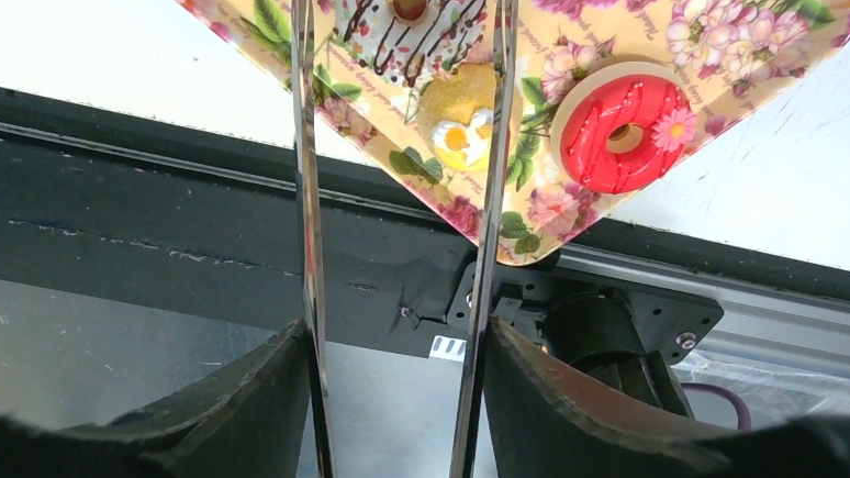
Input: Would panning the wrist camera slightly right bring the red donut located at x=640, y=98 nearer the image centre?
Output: yes
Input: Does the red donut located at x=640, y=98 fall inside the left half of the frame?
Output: no
